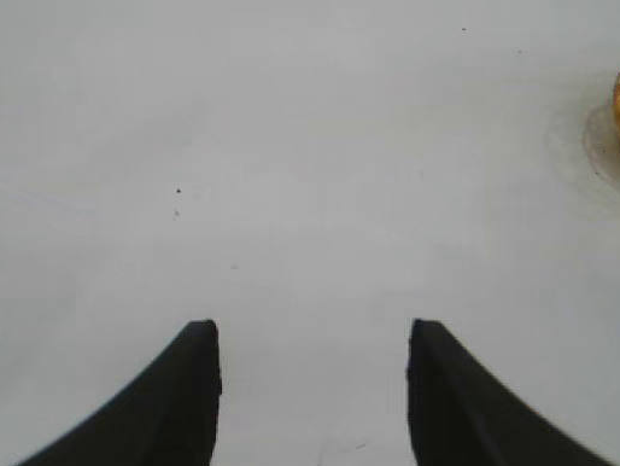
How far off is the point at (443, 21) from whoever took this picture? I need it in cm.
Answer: about 50.9 cm
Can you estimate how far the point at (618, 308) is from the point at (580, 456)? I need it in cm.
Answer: about 32.1 cm
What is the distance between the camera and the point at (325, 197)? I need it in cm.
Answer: about 40.8 cm
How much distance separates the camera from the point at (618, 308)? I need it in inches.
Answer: about 14.3 in
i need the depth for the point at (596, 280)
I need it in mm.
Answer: about 373 mm
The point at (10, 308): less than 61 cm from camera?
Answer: yep
